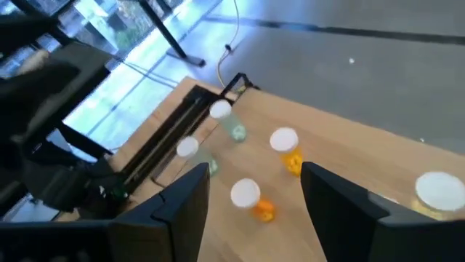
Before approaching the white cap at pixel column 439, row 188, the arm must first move 12 centimeters right and 3 centimeters down.
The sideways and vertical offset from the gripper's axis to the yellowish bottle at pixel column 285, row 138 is 4 centimeters right and 3 centimeters down.
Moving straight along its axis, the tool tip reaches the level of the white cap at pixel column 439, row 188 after 3 centimeters.
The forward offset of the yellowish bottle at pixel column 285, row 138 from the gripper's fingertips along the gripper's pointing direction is 11 centimeters.
